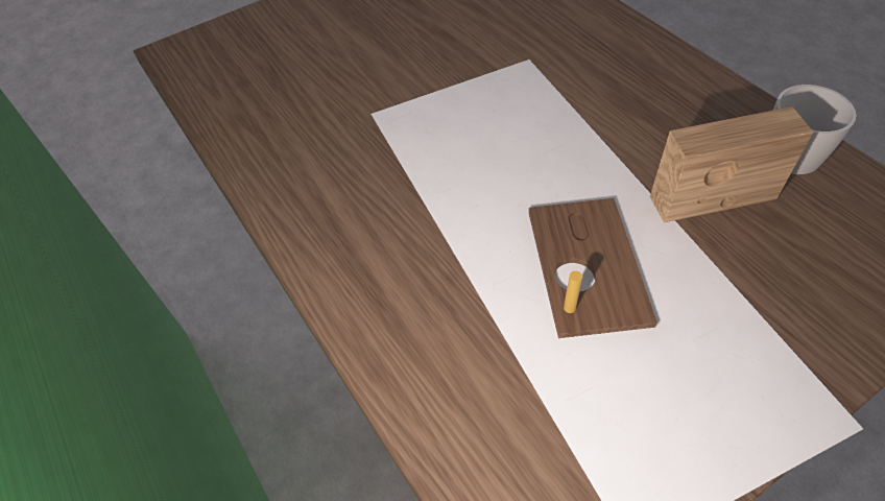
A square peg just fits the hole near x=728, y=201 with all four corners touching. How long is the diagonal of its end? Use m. 0.021
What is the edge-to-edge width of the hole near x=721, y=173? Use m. 0.040
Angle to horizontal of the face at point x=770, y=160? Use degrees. 90
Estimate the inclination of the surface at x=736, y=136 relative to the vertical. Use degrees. 90
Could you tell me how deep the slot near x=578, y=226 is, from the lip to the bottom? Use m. 0.005
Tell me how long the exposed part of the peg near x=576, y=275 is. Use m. 0.063
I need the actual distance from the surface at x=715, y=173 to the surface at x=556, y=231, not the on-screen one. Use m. 0.196
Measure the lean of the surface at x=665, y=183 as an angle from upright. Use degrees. 0
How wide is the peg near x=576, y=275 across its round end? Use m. 0.013
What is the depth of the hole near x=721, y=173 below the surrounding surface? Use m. 0.013
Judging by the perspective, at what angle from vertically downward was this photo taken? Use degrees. 37
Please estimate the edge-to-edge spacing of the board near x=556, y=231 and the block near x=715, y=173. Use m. 0.049
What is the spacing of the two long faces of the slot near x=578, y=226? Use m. 0.019
